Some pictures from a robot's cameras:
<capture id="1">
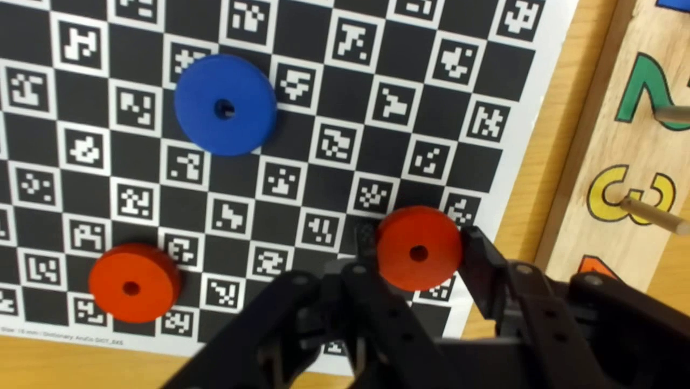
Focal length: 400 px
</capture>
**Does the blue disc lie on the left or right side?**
left

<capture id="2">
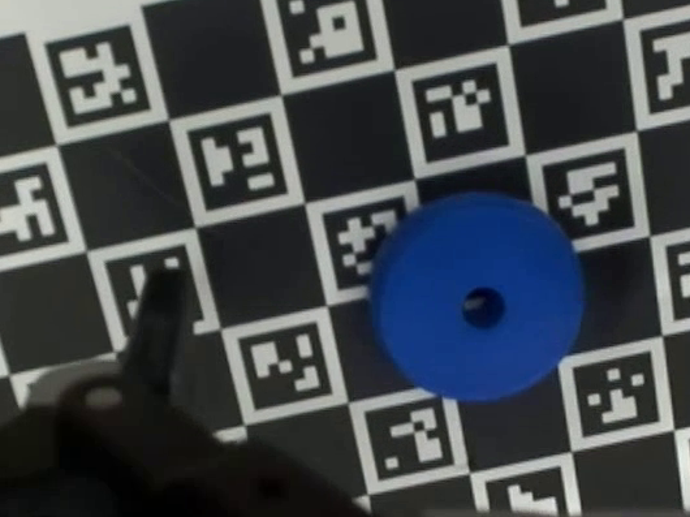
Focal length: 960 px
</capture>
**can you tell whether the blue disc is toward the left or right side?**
right

